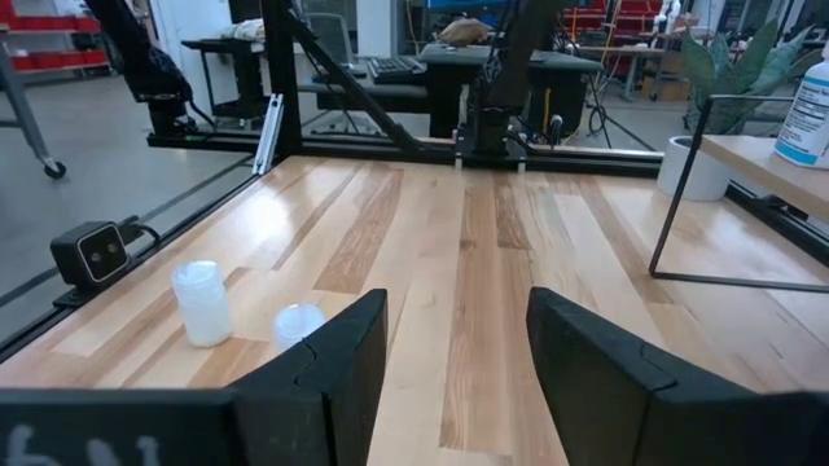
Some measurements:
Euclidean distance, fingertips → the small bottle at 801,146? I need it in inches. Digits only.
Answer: 12.7
